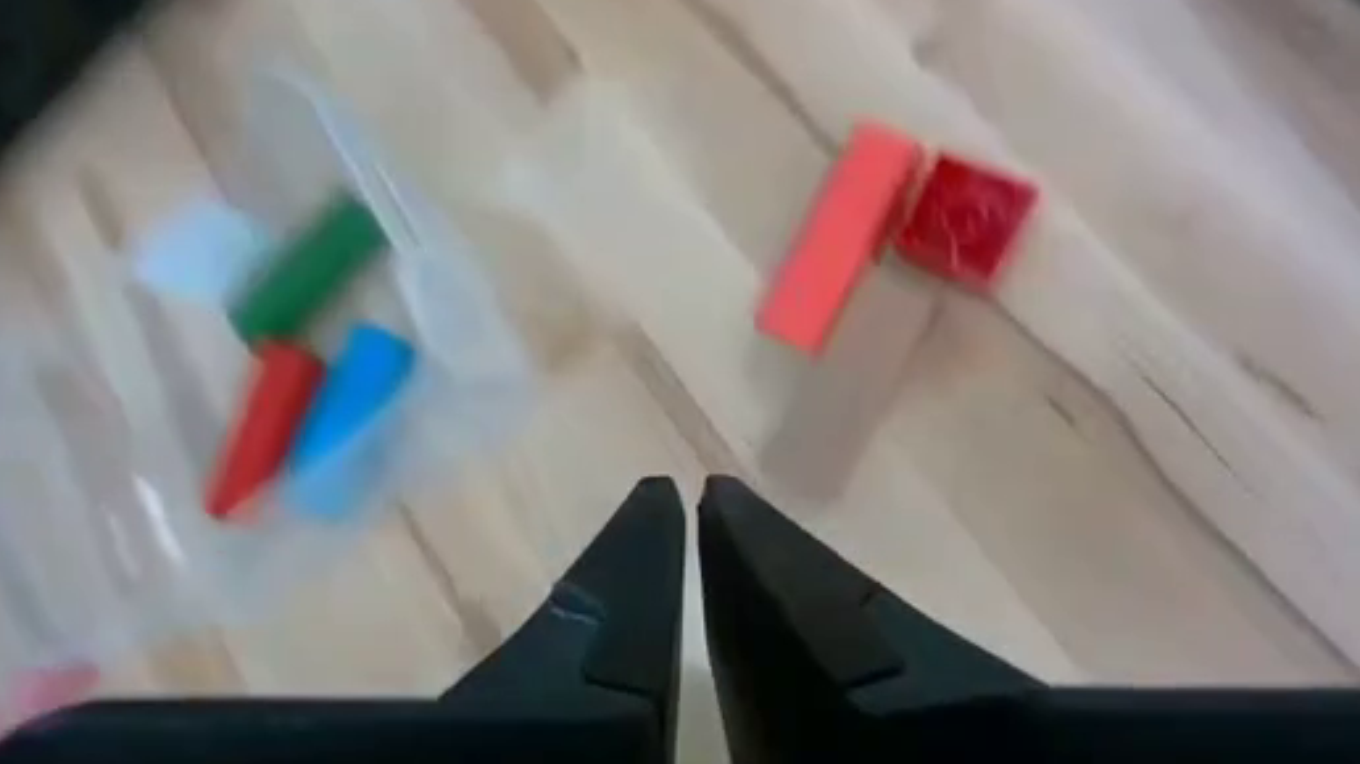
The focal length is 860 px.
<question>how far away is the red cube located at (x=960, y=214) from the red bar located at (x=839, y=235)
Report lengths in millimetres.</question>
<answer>about 38 millimeters</answer>
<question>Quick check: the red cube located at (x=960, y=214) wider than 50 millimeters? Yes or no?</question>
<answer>no</answer>
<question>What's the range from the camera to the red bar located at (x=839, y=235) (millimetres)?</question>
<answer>about 278 millimeters</answer>
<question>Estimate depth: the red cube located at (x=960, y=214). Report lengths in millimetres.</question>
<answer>about 259 millimeters</answer>
